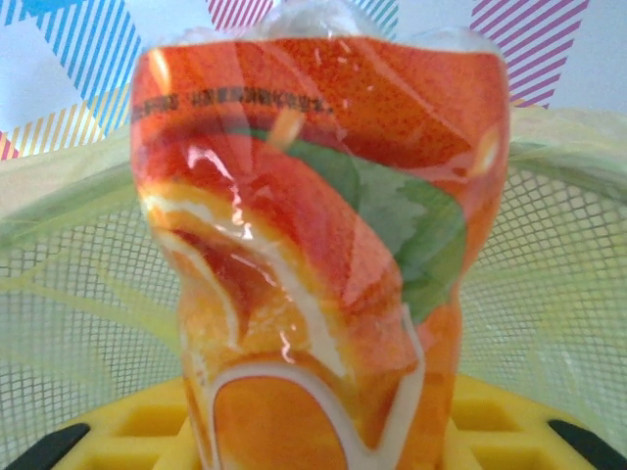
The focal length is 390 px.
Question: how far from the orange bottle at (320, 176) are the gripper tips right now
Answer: 5.6 cm

